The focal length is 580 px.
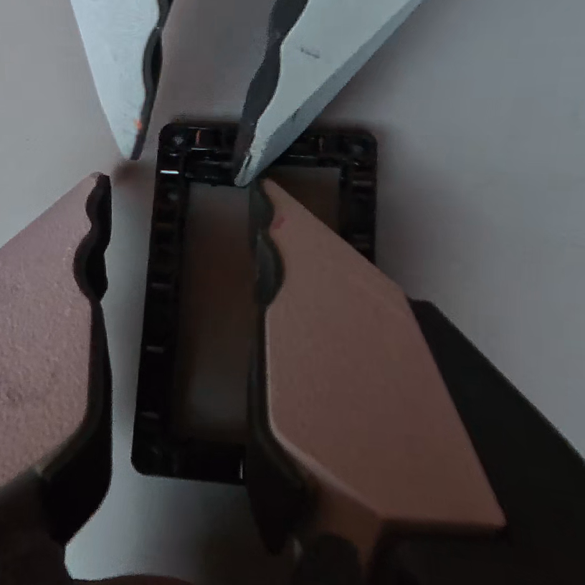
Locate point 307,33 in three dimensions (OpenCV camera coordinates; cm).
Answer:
(0.2, -5.0, 10.9)

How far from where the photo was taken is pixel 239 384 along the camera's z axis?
14.9cm

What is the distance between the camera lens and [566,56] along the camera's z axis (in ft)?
0.544

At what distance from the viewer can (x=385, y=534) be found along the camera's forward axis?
0.068 m

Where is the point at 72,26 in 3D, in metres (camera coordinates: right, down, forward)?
(-0.064, -0.077, 0.150)

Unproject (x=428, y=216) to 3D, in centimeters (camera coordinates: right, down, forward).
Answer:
(3.3, -2.1, 15.8)

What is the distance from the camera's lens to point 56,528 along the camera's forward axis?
71 mm

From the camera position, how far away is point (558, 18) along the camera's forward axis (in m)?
0.166

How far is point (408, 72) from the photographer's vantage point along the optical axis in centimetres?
16.0

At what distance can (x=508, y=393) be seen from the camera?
86 millimetres

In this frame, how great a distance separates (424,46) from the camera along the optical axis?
16.1cm

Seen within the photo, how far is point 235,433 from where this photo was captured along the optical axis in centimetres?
14.8
